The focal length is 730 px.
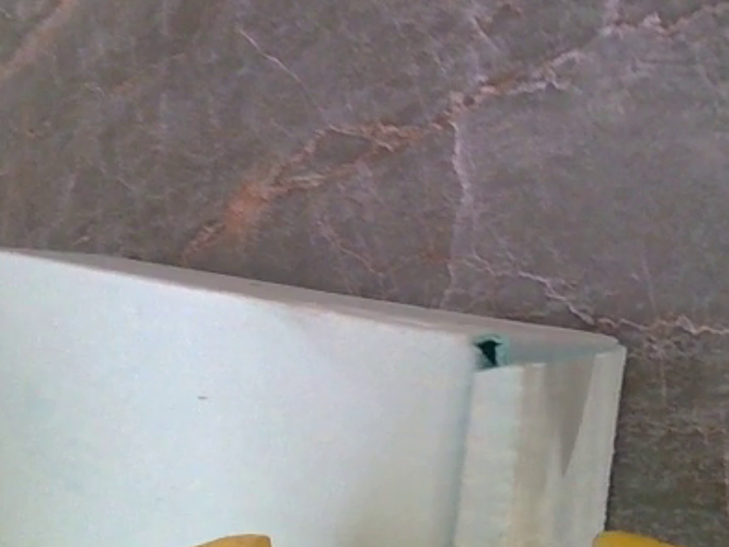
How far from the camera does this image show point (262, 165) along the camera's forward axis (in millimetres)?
175

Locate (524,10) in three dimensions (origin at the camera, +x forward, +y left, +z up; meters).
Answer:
(0.131, -0.029, 0.048)

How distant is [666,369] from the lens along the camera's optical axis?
0.366ft

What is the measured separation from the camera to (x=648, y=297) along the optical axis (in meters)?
0.114

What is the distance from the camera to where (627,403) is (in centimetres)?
11.5

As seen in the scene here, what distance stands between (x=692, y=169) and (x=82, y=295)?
0.114m

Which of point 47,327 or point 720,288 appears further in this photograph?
point 47,327

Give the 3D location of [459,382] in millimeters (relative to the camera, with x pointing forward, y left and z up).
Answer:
(89, -12, -14)

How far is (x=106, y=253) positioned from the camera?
21.7 centimetres

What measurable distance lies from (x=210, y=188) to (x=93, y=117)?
6.1 centimetres

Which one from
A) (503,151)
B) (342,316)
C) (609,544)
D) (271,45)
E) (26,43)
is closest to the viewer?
(609,544)

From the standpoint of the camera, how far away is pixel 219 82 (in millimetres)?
187

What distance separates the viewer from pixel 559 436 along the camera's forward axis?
0.309 ft

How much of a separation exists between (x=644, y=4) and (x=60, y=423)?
0.439 feet

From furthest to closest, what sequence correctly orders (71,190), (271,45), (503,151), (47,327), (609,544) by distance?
(71,190) > (271,45) > (47,327) > (503,151) > (609,544)

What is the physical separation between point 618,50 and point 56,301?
0.386 ft

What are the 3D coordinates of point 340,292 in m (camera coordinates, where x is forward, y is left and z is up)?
(0.157, 0.005, -0.004)

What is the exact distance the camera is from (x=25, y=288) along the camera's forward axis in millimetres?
160

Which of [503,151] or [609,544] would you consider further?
[503,151]

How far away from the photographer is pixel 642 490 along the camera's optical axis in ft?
0.371

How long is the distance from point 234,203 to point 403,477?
0.105 meters

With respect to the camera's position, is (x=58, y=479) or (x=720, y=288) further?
(x=58, y=479)

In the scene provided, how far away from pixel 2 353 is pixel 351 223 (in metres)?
0.082
